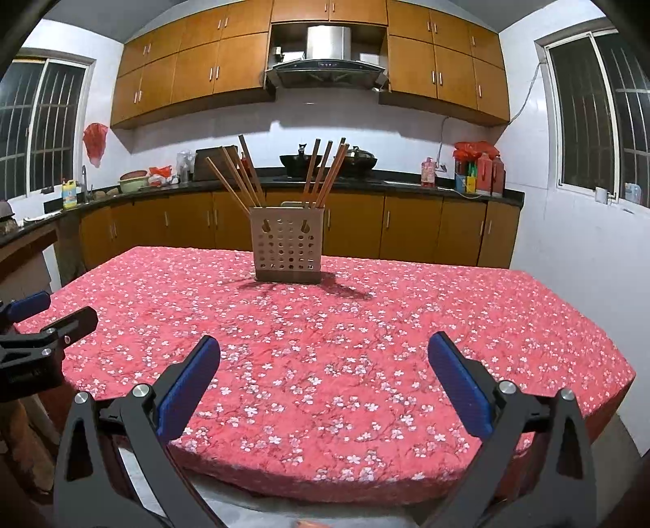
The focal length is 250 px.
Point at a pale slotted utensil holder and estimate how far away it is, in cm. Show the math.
Location: (287, 235)
Endpoints: (252, 243), (321, 245)
Apparent size = sqrt((321 - 252)**2 + (245 - 243)**2) = 69 px
Actual size ~ 12.6 cm
Distance from the camera = focal length * actual size / apparent size = 250 * 12.6 / 69 = 45.7 cm
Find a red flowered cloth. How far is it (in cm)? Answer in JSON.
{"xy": [326, 400], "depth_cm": 22.0}
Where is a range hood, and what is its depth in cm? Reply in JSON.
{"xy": [326, 65], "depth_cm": 131.4}
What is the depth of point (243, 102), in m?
1.730
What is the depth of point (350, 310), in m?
0.382
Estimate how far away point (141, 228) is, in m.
1.579
